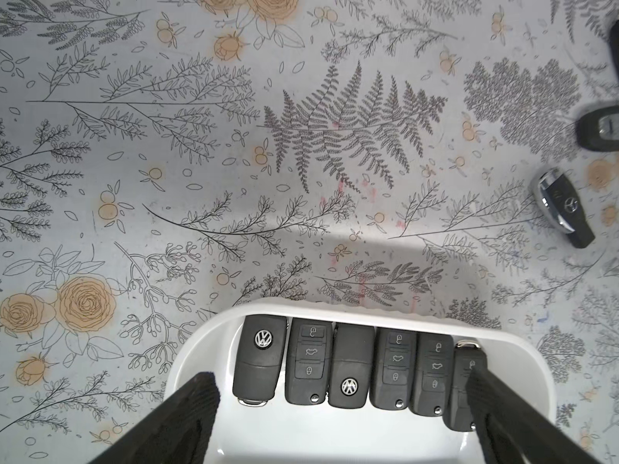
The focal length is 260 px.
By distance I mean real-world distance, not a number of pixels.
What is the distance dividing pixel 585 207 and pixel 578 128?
71mm

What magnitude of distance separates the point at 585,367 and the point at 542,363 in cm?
14.2

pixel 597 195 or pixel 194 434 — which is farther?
pixel 597 195

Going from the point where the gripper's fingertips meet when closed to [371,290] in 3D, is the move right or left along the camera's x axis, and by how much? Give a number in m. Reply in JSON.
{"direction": "right", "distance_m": 0.044}

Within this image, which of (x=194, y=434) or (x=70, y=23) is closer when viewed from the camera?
(x=194, y=434)

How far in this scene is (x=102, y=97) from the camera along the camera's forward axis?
0.211m

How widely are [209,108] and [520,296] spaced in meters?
0.311

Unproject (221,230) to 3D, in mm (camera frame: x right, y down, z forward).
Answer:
(-68, -1, 214)

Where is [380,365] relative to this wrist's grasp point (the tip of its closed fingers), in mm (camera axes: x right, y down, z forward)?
(46, 47, 106)

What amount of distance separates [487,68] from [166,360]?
35.5 centimetres

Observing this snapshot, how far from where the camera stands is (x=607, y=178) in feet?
0.738

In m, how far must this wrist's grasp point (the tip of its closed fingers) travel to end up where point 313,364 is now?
0.112

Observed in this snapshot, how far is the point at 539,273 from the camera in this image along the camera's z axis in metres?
0.223

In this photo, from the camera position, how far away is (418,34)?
8.57 inches

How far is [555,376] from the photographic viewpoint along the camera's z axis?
224 mm

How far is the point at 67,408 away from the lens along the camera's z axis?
212mm

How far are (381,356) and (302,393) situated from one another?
2.58 inches

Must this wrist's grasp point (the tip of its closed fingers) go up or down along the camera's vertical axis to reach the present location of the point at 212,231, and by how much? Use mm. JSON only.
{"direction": "up", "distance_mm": 51}

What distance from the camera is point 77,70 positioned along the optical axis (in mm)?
211

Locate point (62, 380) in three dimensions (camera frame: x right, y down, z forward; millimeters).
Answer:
(-179, 102, 212)

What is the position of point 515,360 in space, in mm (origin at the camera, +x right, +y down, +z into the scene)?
(149, 87, 172)

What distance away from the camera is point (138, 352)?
0.213 metres

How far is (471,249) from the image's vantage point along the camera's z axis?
0.221 metres

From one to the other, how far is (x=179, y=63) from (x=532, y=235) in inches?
13.06

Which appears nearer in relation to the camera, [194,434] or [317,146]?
[194,434]
